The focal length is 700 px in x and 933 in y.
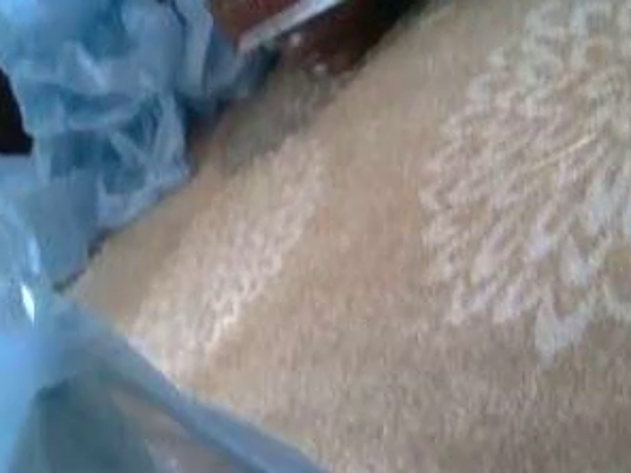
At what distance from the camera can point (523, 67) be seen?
70.6cm

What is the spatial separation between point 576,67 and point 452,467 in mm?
334

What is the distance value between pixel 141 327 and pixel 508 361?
2.019ft

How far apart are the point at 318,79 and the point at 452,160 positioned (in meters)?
0.433

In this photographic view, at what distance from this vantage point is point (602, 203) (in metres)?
0.510

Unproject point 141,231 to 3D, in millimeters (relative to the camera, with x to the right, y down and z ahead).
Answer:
(-292, -3, 1219)

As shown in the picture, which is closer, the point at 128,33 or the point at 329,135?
the point at 329,135

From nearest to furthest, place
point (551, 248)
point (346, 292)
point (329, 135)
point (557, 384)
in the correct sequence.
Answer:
point (557, 384), point (551, 248), point (346, 292), point (329, 135)

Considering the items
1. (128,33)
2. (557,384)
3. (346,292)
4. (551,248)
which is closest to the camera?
(557,384)

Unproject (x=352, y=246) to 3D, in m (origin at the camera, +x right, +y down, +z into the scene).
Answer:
(0.040, 0.009, 0.721)

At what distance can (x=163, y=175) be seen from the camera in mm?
1245

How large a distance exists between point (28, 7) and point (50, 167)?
0.656 ft

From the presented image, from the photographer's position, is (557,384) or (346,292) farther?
(346,292)

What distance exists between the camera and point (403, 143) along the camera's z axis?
0.781 m

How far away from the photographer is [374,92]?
91.8 cm

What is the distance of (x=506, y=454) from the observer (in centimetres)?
42.9

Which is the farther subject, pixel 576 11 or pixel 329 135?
pixel 329 135

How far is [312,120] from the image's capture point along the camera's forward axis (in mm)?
1007

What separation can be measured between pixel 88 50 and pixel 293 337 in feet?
2.459

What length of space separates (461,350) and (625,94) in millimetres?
217

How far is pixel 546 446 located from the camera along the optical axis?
412 millimetres

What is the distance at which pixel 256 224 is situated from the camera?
35.82 inches

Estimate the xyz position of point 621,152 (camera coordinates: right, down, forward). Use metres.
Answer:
(0.237, -0.049, 0.529)
